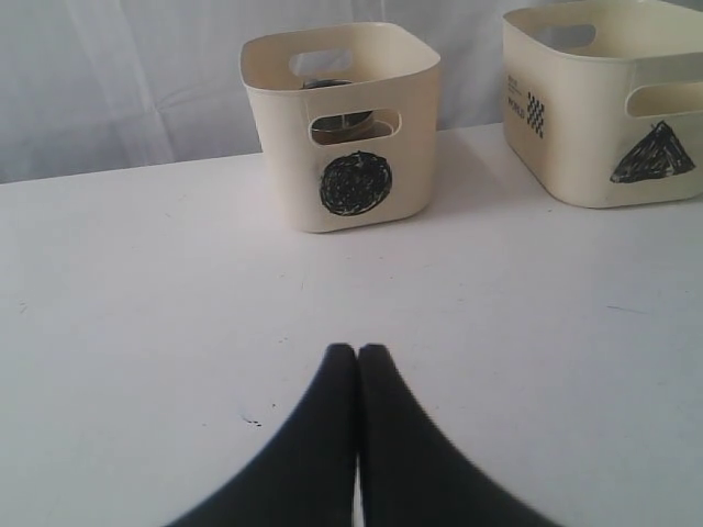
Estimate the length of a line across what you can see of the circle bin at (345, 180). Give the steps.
Real size ≈ 15.9 cm
Opposite edges: (259, 138), (436, 113)
Apparent size = sqrt((436 - 259)^2 + (138 - 113)^2) = 179 px
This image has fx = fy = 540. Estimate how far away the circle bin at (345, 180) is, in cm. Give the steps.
Distance from the camera = focal length * real size / apparent size = 540 * 15.9 / 179 = 48.0 cm
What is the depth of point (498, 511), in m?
0.061
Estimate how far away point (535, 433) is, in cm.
31.2
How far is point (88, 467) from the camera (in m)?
0.319
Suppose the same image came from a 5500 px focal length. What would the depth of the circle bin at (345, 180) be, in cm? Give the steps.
Distance from the camera = focal length * real size / apparent size = 5500 * 15.9 / 179 = 488.5 cm
